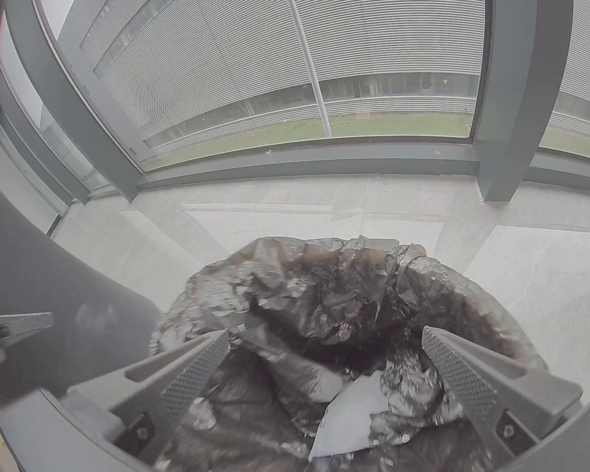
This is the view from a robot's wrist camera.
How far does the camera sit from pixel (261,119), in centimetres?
53.5 centimetres, roughly.

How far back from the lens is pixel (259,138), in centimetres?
Roughly 59.7 centimetres.

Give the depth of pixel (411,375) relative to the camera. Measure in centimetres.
Close to 11.7 centimetres.

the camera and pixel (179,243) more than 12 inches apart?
yes

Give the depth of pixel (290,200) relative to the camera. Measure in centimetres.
Close to 51.8 centimetres.

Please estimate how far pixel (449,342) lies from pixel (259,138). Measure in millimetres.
Best guess: 656 millimetres.

